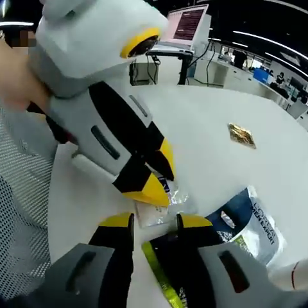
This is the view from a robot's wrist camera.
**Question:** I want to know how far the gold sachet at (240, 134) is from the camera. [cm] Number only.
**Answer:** 24.7

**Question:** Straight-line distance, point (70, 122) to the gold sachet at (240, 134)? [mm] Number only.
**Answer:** 297

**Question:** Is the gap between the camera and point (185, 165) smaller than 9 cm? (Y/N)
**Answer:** N

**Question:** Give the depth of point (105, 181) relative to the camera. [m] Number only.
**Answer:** 0.153

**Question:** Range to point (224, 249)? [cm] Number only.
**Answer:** 4.9

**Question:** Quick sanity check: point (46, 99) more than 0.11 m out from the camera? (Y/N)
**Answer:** N

